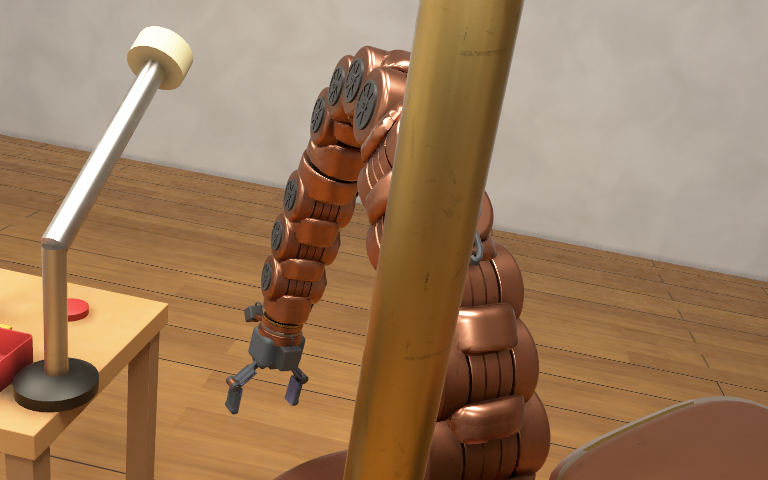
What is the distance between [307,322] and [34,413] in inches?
83.05

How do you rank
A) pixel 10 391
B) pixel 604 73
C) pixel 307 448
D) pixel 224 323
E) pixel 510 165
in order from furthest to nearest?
1. pixel 510 165
2. pixel 604 73
3. pixel 224 323
4. pixel 307 448
5. pixel 10 391

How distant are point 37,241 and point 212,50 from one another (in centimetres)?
166.9

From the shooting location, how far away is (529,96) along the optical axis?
4.23m

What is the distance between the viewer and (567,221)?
14.614ft

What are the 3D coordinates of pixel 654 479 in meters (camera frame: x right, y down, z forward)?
(0.172, 0.153, 0.457)

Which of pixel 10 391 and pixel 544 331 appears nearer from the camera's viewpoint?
pixel 10 391

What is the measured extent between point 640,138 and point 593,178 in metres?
0.35

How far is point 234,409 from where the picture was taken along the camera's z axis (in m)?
1.10

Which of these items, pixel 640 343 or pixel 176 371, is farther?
pixel 640 343

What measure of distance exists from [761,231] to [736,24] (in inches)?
48.49

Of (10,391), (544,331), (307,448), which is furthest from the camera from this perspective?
(544,331)

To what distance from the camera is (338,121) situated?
89.4 cm

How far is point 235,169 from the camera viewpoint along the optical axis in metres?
4.67

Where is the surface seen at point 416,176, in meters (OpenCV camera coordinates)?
(0.017, -0.033, 0.371)

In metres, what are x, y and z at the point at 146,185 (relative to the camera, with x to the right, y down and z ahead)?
(-1.436, -0.329, 4.336)

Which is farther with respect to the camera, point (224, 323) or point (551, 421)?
point (224, 323)

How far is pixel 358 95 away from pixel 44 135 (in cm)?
462.4

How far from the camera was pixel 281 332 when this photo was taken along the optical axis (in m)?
1.08

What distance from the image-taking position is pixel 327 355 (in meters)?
2.83

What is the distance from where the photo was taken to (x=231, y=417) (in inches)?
93.61

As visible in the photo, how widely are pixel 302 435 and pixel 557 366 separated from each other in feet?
3.97

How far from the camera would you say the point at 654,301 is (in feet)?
12.59
